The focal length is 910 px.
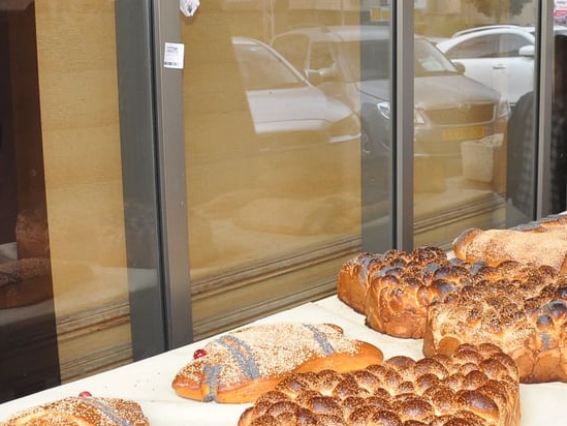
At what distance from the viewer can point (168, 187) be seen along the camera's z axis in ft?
11.5

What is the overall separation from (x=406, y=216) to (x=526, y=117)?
1414mm

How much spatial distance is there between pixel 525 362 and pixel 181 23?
198 centimetres

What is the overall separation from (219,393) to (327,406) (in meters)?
0.45

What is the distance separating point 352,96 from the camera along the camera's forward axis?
4.39 metres

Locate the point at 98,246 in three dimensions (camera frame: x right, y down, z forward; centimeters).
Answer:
(-69, 13, 355)

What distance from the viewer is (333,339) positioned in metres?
2.39

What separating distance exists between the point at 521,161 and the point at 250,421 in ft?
13.6

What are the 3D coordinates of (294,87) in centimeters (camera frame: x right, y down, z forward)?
(5, -57, 414)

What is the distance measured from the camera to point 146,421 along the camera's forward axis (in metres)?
2.01

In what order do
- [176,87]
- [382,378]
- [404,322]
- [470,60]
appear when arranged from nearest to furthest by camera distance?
[382,378] → [404,322] → [176,87] → [470,60]

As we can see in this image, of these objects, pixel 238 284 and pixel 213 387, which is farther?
pixel 238 284

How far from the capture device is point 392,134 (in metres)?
4.55

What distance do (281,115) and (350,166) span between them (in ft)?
1.69

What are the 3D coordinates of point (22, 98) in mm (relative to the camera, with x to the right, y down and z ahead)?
(-886, -391, 3245)

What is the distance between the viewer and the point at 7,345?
3.33 metres

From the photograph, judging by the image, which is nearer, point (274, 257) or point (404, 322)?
point (404, 322)

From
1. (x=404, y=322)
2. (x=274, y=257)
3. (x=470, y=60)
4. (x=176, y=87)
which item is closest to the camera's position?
(x=404, y=322)

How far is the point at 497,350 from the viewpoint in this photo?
2121mm

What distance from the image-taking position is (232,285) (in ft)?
13.3

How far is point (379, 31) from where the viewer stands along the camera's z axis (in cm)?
441

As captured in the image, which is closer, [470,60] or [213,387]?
[213,387]

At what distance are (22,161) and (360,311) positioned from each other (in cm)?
132
